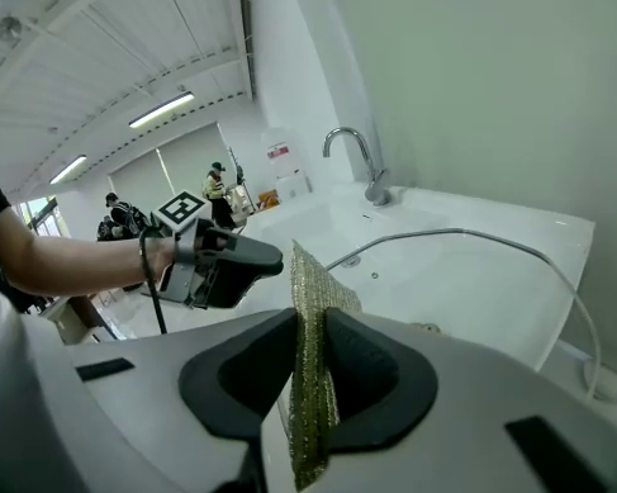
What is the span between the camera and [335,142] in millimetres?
792

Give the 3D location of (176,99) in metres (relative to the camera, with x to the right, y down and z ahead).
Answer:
(-2.109, -2.201, 2.095)

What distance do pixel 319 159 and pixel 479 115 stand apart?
940 millimetres

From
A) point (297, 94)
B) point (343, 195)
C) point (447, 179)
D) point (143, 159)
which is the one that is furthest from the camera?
point (143, 159)

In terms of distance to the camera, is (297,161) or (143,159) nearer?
(297,161)

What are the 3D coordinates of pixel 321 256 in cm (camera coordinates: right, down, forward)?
(4.6, 3.7, 69.6)

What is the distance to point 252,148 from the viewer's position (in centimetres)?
382.9

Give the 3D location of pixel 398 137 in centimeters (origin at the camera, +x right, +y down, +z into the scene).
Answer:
(34.0, -39.9, 59.8)

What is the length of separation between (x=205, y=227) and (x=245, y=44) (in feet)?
9.959

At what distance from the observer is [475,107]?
288 millimetres

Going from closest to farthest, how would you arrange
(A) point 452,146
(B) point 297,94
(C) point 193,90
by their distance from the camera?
(A) point 452,146 < (B) point 297,94 < (C) point 193,90

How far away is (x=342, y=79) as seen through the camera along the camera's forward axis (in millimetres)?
601

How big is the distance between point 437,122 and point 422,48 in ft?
0.733

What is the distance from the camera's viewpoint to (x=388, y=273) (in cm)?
47.9

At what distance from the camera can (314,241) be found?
79.8 centimetres

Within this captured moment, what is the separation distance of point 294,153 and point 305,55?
1.017 metres

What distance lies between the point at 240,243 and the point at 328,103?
754 mm

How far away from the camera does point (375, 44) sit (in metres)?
0.435

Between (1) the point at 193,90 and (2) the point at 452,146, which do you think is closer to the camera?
(2) the point at 452,146

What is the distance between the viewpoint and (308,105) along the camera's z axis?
35.30 inches

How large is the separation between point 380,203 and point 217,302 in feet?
1.647

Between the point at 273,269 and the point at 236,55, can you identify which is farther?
the point at 236,55

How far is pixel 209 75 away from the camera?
7.432 ft
